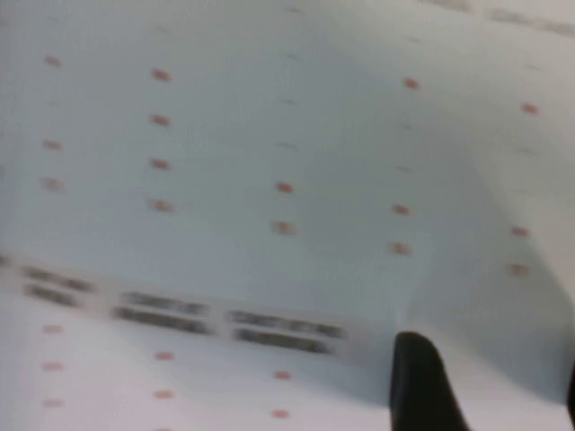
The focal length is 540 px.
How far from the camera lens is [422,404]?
0.08 m

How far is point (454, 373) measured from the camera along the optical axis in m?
0.13

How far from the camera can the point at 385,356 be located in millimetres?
126

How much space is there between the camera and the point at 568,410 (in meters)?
0.13

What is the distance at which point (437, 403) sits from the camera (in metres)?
0.09

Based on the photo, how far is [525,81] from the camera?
12.7 centimetres

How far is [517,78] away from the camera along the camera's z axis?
5.01 inches

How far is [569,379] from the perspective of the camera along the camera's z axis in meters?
0.12

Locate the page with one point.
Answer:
(269, 135)
